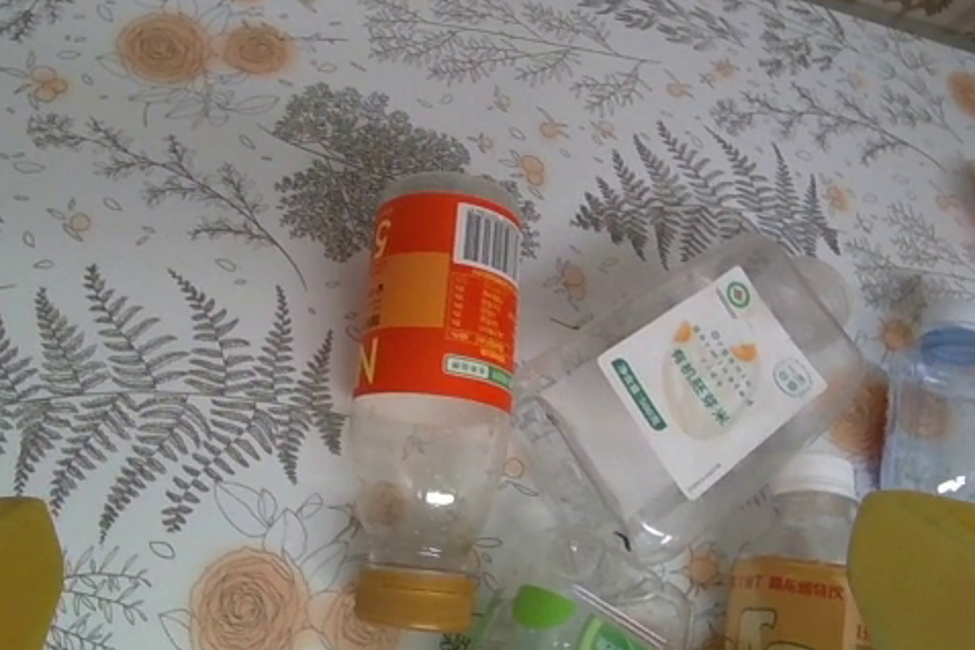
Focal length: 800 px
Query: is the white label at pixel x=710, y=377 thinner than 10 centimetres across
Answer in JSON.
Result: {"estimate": true}
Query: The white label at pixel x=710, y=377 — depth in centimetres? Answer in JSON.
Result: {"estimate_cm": 30.7}
